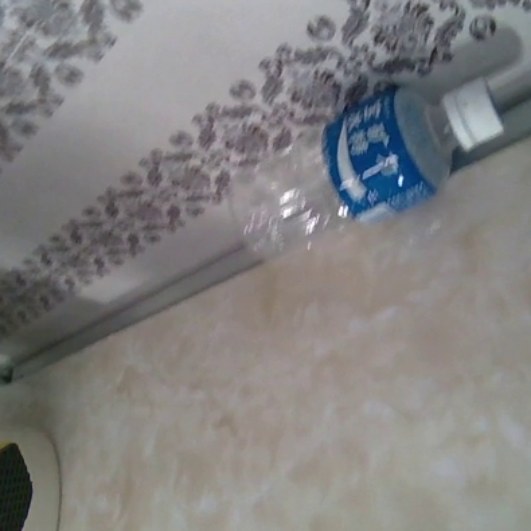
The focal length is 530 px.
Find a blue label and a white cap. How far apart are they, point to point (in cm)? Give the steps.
Blue label: pixel (378, 180), depth ~ 27.8 cm
White cap: pixel (473, 117), depth ~ 26.3 cm
Difference across the image ~ 5.4 cm
Depth difference = 27.8 - 26.3 = 1.5 cm
Straight-line distance = sqrt(difference across the image**2 + depth difference**2) = sqrt(5.4**2 + 1.5**2) = 5.6 cm
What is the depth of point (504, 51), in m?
0.277
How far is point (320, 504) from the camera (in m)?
0.295
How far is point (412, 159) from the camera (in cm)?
26.8
